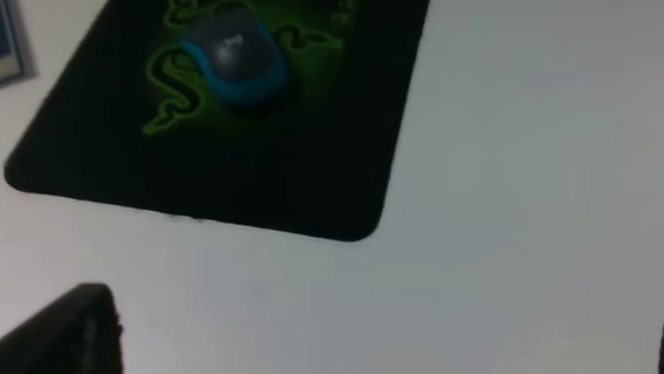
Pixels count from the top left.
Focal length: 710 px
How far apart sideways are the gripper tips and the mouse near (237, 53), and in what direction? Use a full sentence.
Measured sideways from the fingers, the position of the mouse near (237, 53) is 7.7 cm to the left.
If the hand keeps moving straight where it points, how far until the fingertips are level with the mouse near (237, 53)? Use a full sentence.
The approach depth from the fingertips to the mouse near (237, 53) is about 35.9 cm.
